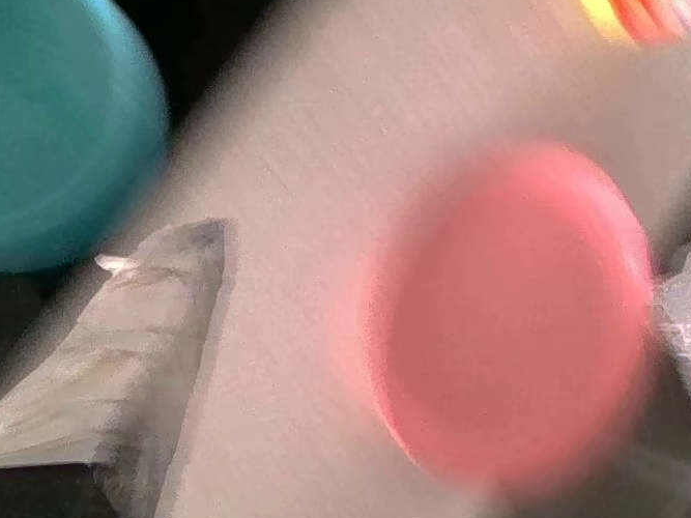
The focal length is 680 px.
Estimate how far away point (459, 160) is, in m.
0.386
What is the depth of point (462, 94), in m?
0.382
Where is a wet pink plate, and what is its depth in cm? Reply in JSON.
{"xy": [509, 331], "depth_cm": 42.0}
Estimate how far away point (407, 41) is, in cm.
36.4
